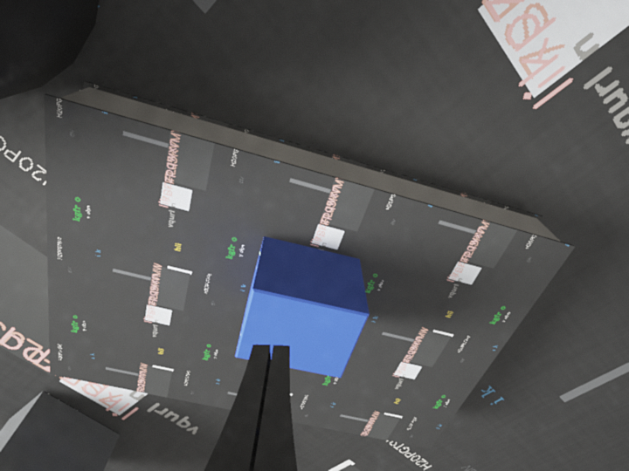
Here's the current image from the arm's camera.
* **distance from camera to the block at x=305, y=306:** 125 millimetres
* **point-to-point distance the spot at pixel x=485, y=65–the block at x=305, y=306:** 106 millimetres
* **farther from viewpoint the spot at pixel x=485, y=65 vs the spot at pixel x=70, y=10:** the spot at pixel x=485, y=65
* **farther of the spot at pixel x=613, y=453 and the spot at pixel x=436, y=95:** the spot at pixel x=613, y=453
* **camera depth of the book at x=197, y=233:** 150 millimetres
